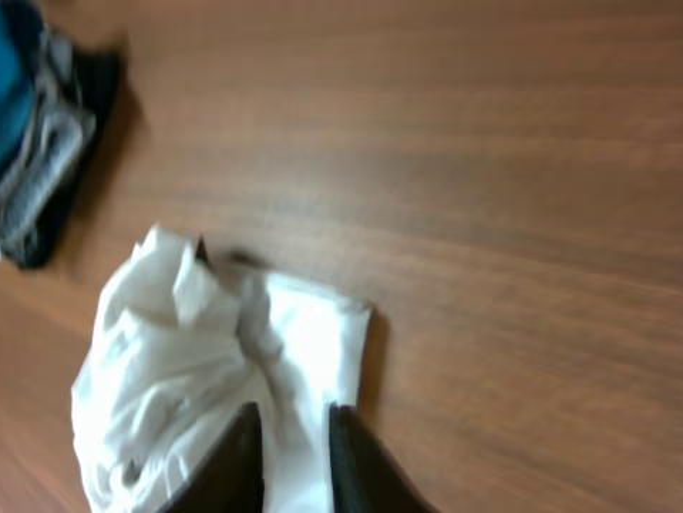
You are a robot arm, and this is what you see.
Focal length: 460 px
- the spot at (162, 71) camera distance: 0.433 meters
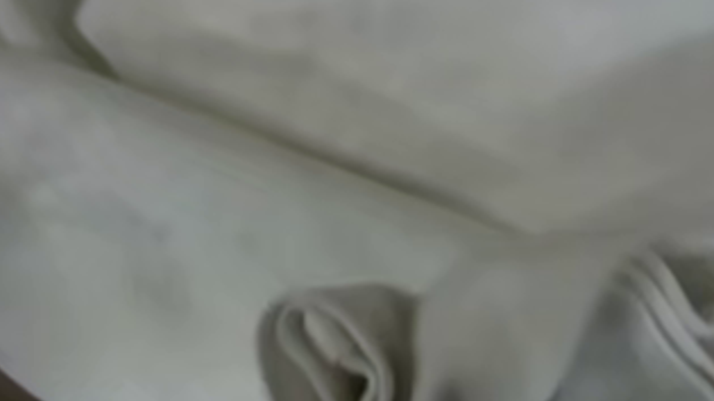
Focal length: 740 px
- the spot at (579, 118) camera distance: 0.135 meters
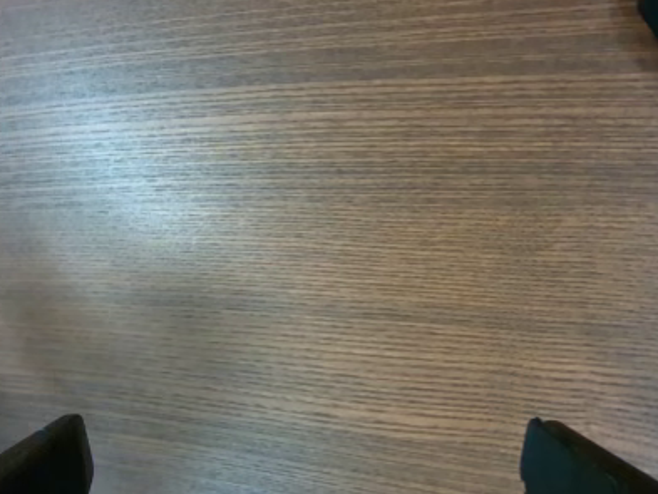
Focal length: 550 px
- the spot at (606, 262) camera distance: 0.209 meters
